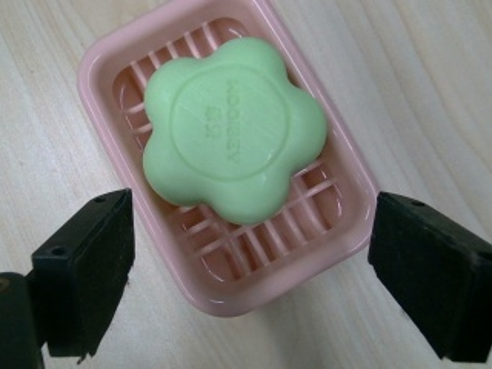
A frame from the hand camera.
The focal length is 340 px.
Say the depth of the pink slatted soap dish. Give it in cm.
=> approximately 12.7 cm
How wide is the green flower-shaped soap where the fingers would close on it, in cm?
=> approximately 5.7 cm
